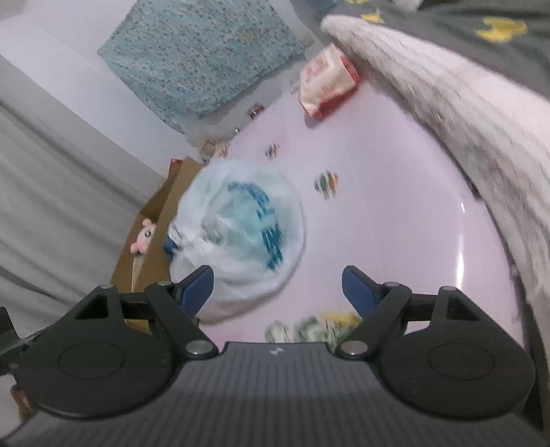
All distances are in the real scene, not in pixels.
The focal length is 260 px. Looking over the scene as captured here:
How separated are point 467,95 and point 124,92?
2.574 meters

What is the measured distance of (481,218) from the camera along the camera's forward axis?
163 millimetres

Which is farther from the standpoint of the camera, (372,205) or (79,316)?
(372,205)

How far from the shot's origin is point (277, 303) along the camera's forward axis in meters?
0.295

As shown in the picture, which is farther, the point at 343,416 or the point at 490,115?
the point at 490,115

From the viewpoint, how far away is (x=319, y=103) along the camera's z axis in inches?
16.28

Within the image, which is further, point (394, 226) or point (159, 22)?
point (159, 22)

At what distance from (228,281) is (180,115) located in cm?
212.2

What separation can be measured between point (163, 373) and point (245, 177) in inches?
12.54

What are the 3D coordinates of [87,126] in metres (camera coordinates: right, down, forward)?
(-1.473, -0.754, 1.570)

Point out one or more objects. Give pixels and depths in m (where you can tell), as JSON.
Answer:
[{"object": "small pink plush toy", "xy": [143, 236], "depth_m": 0.626}, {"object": "teal patterned fabric block", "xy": [202, 53], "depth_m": 1.578}, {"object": "brown cardboard box", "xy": [156, 219]}]

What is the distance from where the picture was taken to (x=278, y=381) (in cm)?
4.9

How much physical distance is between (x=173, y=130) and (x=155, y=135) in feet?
0.599

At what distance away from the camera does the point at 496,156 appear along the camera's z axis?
15.3 centimetres

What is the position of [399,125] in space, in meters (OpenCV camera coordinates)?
(0.153, -0.120, 0.282)

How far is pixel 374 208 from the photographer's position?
26.2 cm

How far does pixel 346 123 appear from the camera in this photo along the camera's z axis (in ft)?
1.238

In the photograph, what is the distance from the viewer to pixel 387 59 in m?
0.282
